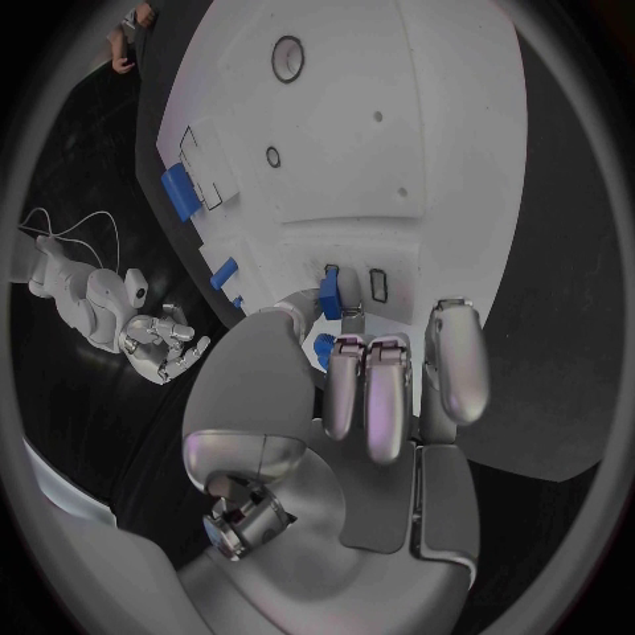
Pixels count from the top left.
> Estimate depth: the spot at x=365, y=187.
84 millimeters.
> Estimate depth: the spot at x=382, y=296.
124 millimeters.
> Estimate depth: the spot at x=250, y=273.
213 millimeters.
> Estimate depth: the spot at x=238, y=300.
277 millimeters.
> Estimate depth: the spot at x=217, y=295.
450 millimeters.
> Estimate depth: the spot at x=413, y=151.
61 millimeters.
